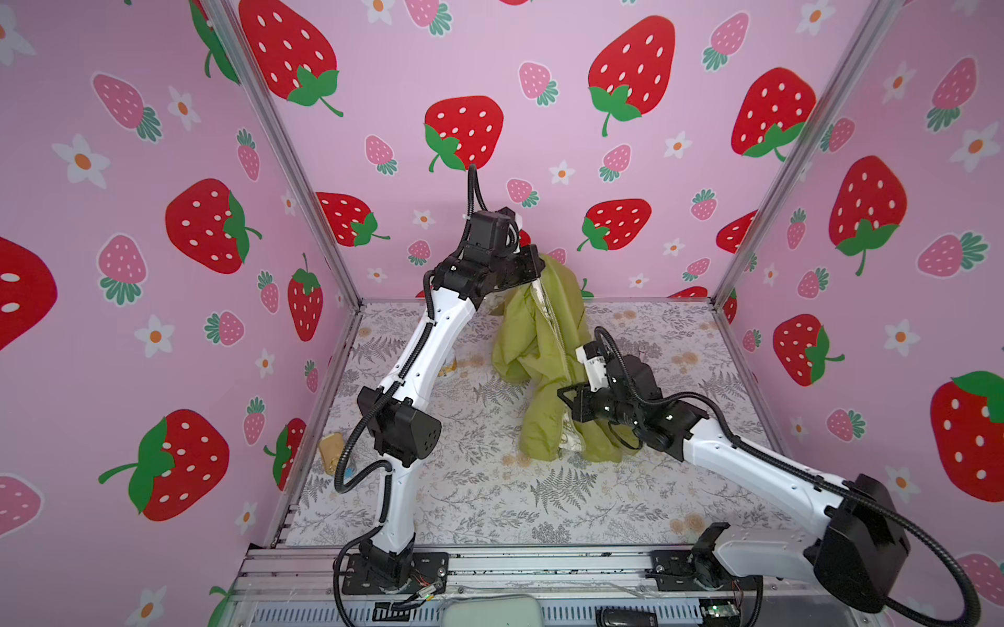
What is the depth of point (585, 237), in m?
1.099
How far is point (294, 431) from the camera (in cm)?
94.4
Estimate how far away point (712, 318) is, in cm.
121.0
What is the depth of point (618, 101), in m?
0.832
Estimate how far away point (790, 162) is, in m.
0.912
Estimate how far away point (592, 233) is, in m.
1.084
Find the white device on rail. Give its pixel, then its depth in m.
(475, 611), 0.685 m
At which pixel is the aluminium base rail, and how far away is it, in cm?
(674, 572), 75.1 cm
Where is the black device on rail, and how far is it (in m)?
(605, 617), 0.712 m
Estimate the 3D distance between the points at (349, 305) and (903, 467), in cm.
140.1
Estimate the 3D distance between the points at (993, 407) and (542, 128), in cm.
91.4
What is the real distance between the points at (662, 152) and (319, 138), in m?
0.805
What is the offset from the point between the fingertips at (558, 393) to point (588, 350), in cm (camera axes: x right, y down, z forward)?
4.8, -9.2, -7.5
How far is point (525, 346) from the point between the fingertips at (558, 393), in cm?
14.5
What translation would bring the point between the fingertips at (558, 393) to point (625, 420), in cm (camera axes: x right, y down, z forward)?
9.9, 2.6, -14.7
